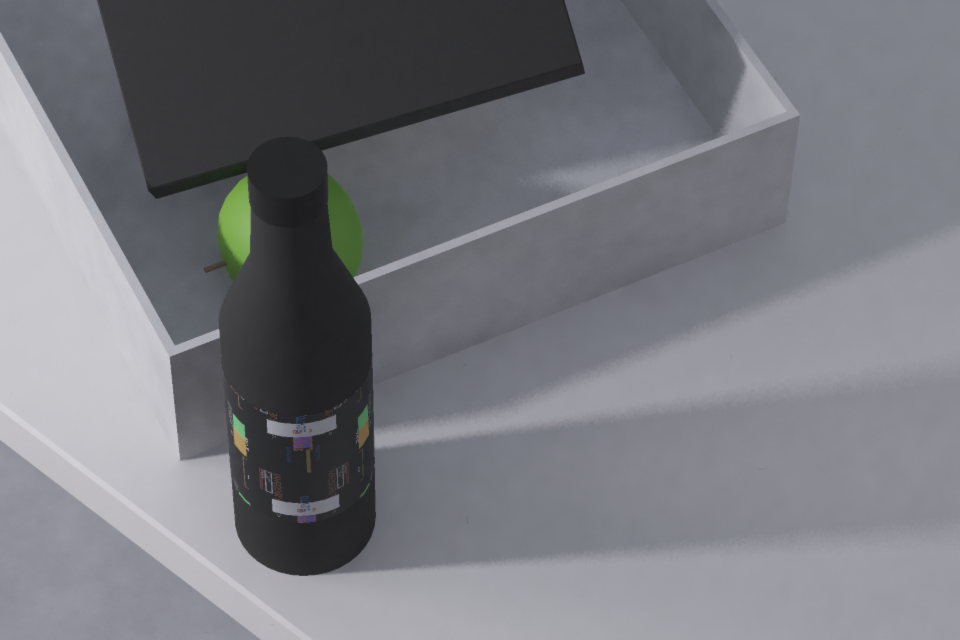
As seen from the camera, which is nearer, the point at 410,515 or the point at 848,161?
the point at 410,515

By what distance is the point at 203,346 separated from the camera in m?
1.40

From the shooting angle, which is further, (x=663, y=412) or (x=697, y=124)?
(x=697, y=124)

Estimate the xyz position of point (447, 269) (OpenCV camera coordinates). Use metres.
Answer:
(-0.014, -0.022, 1.442)

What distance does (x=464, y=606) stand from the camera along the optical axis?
1412 mm

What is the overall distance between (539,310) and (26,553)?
0.97 m

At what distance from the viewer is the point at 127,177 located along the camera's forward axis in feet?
5.08

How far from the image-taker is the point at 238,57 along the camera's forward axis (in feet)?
4.84

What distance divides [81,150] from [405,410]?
8.22 inches

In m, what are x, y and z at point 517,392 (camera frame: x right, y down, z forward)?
(0.016, 0.032, 1.479)

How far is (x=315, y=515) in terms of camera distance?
4.544 ft

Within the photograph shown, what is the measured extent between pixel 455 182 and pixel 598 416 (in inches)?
5.66

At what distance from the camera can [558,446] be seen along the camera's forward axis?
146.2 centimetres

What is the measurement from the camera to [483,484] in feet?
4.75

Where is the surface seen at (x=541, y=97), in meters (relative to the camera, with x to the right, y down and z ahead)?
(0.029, -0.104, 1.579)

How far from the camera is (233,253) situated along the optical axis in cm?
146.4

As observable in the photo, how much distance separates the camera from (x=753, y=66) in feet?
4.91

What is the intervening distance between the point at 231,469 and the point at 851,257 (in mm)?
314

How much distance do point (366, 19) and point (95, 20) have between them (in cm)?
18.7

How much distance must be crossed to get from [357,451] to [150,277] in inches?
7.41
